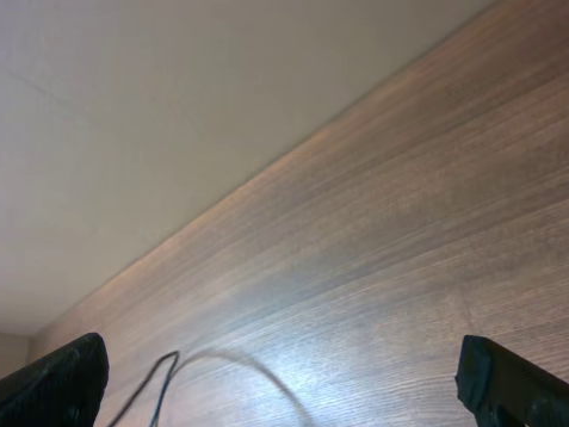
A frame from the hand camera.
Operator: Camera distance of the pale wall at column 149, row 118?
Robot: 0.507 m
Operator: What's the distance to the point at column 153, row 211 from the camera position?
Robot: 0.673 m
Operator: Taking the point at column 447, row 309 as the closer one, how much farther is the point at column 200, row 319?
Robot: 0.238 m
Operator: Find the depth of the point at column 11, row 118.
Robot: 0.477 m
